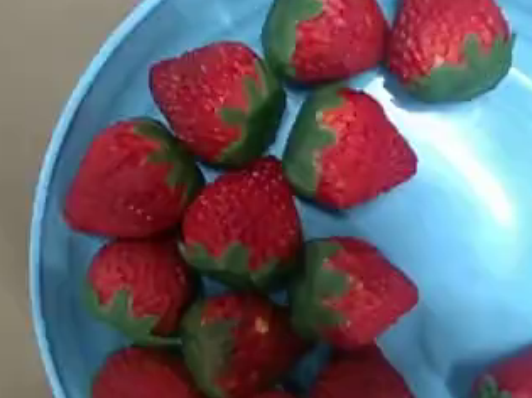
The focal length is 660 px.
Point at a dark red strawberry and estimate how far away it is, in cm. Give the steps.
Location: (135, 181)
Edge pixels: (111, 236), (163, 128)
Span in the image = √((163 - 111)² + (236 - 128)²) = 120 px
Actual span ≈ 3.2 cm
Distance = focal length × actual span / span in the image = 660 × 3.2 / 120 = 17.6 cm
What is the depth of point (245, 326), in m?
0.174
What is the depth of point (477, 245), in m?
0.190
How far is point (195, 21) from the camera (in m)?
0.177
